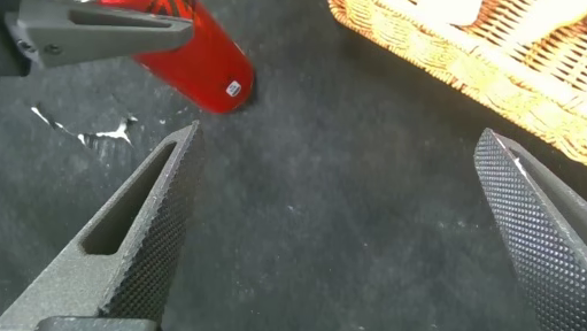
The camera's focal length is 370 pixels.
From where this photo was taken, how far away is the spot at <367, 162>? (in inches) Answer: ~10.6 in.
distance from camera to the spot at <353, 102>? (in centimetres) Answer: ~28.2 cm.
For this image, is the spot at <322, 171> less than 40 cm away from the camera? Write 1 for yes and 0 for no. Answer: 1
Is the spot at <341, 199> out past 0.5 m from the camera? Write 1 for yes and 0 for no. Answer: 0
